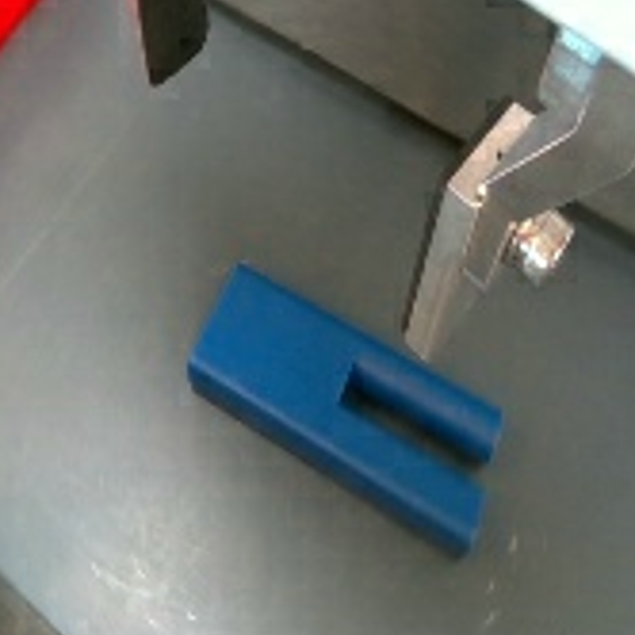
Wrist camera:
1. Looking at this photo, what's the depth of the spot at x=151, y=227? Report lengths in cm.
23.9 cm
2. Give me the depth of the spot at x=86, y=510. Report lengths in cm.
19.1 cm
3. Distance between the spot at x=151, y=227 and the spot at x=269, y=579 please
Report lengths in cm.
11.5 cm
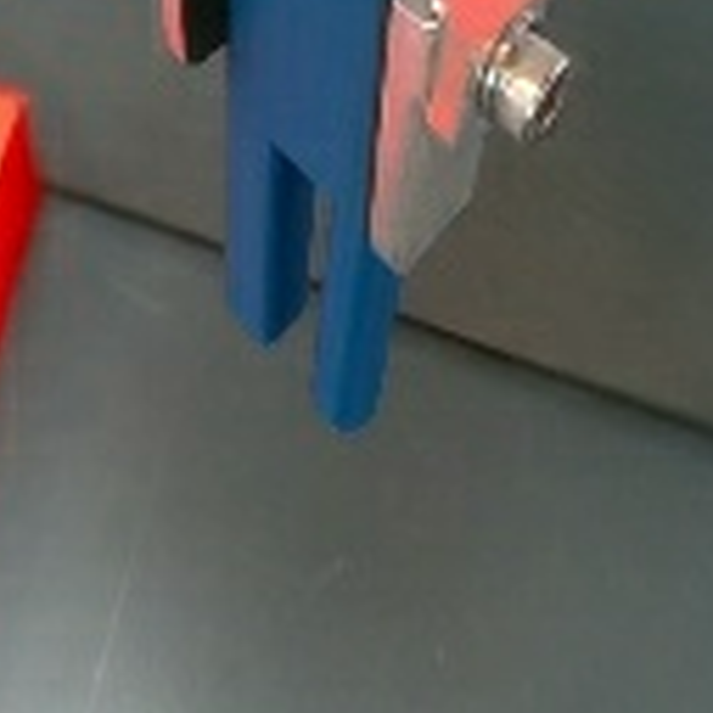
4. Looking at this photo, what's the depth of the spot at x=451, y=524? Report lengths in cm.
35.5 cm
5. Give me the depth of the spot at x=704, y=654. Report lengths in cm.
35.0 cm
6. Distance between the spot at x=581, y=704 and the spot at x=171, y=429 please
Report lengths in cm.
17.4 cm
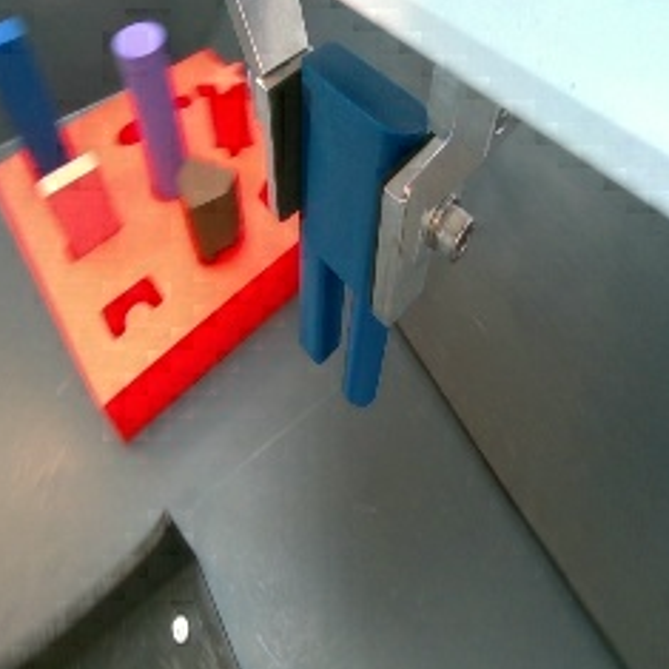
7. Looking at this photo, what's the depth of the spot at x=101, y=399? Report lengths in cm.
29.8 cm
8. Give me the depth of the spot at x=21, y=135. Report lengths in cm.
33.4 cm
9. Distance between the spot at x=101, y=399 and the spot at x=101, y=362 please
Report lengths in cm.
2.2 cm
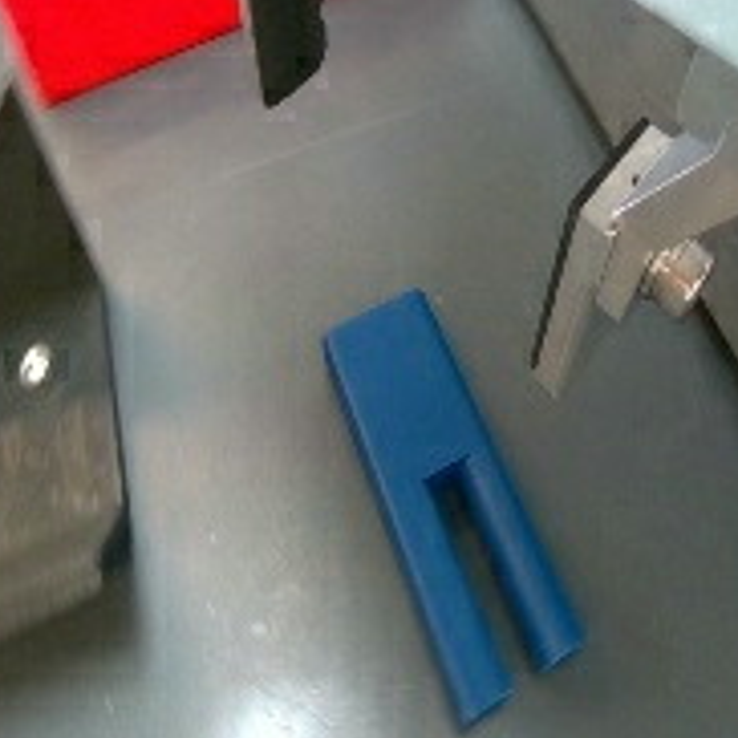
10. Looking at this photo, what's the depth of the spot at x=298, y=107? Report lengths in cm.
28.0 cm
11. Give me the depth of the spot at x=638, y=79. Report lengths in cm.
24.8 cm
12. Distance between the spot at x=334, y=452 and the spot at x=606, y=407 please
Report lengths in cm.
9.4 cm
